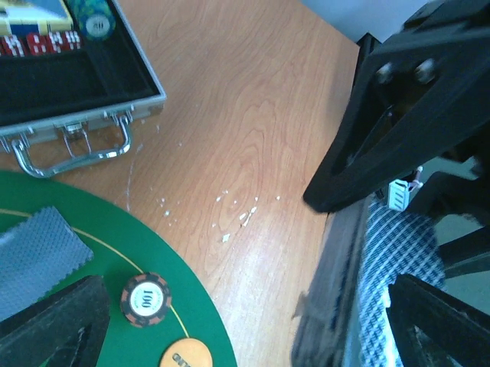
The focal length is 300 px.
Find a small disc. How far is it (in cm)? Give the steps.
Pixel: (189, 352)
Edges: (165, 352), (209, 352)
Apparent size = 209 - 165 = 44 px
True size ~ 4.1 cm
Depth = focal length * true size / apparent size = 300 * 4.1 / 44 = 28.0 cm
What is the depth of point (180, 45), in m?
0.415
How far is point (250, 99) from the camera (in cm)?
43.4
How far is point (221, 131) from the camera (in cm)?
39.1
